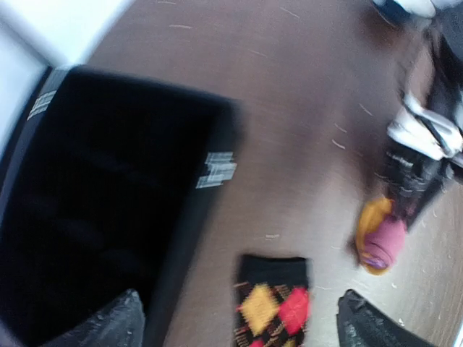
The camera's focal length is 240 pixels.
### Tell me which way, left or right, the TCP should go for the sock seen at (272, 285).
right

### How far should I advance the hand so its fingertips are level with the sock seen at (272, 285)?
104 mm

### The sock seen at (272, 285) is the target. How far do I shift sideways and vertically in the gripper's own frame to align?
33 mm right, 106 mm down

